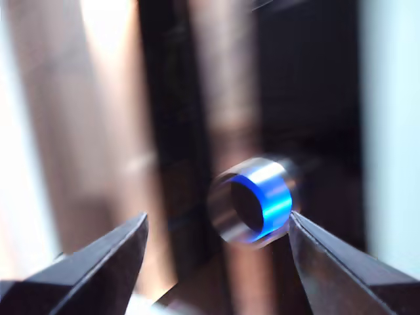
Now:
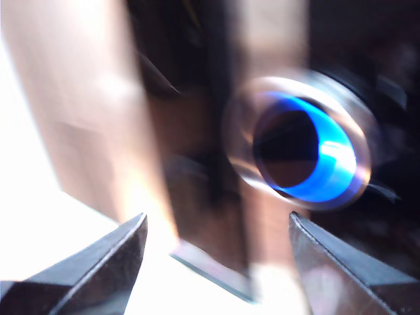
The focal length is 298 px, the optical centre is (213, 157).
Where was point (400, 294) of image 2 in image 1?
on the gripper
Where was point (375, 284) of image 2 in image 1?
on the gripper
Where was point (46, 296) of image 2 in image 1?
on the gripper
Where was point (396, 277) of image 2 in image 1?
on the gripper
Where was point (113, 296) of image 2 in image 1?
on the gripper
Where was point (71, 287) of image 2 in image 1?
on the gripper
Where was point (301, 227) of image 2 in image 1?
on the gripper
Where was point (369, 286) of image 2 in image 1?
on the gripper
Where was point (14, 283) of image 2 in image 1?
on the gripper
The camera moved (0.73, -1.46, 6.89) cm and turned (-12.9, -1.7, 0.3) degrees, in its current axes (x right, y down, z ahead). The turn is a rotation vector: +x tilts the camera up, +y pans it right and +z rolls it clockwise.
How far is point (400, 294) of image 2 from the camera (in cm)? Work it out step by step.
In image 1: it moves with the camera, so can't triangulate
Depth ≈ 6.6 cm
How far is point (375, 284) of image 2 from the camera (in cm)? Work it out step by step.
In image 1: it moves with the camera, so can't triangulate
Depth ≈ 7.6 cm
